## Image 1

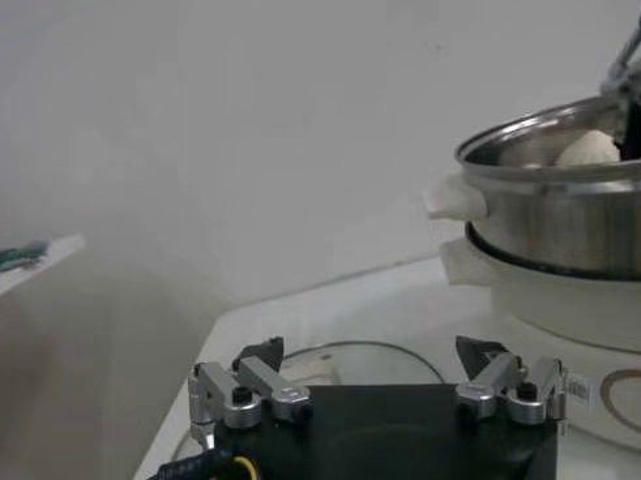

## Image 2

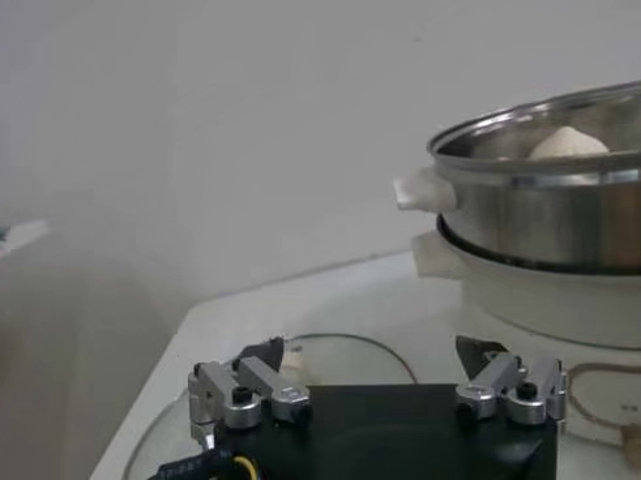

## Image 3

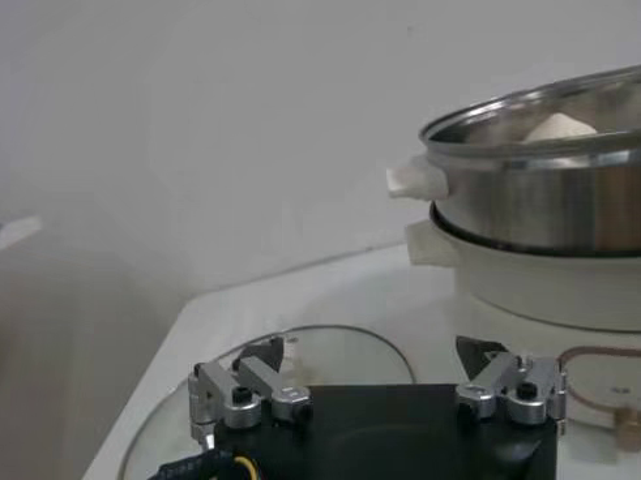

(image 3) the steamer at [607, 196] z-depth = 23 centimetres
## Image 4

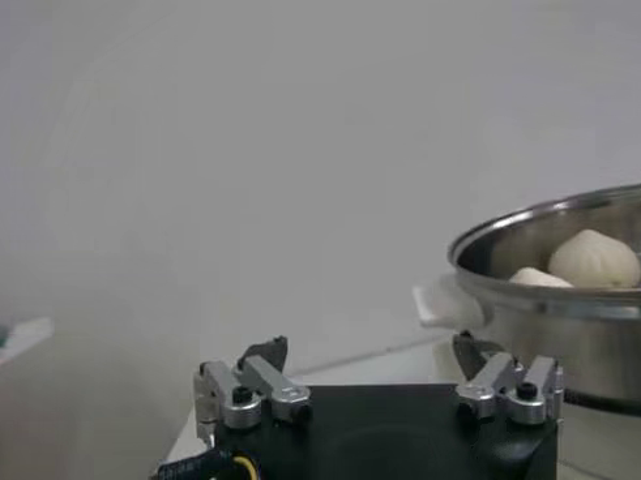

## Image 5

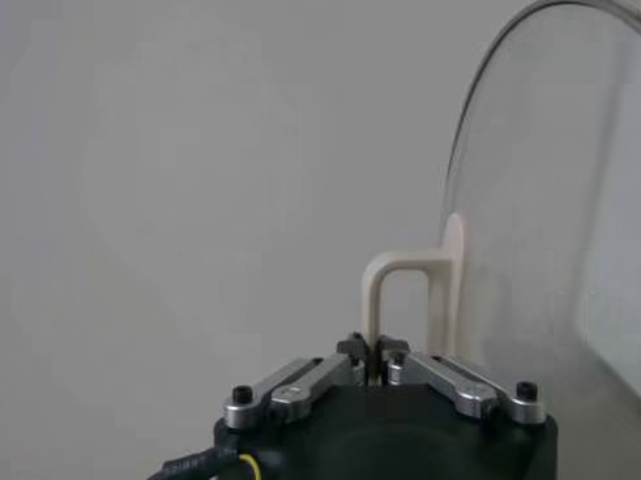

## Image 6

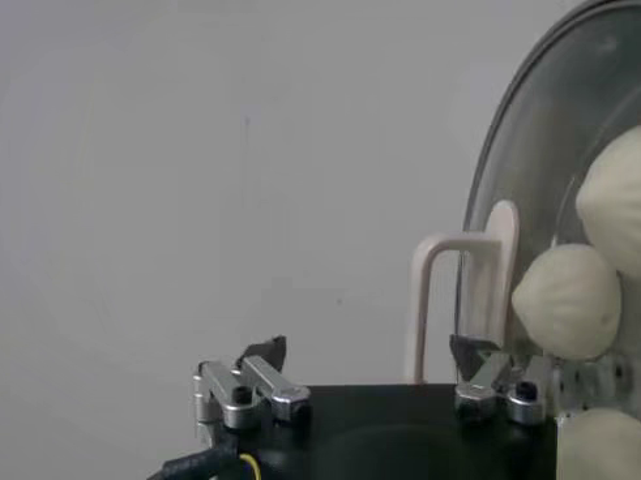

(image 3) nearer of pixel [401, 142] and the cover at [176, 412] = The cover at [176, 412]
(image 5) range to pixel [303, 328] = 57 centimetres
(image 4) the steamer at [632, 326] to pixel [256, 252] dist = 53 centimetres
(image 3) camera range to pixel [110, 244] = 71 centimetres
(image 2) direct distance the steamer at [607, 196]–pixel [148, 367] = 77 centimetres
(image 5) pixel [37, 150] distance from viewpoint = 54 centimetres
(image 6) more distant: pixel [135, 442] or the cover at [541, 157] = Pixel [135, 442]
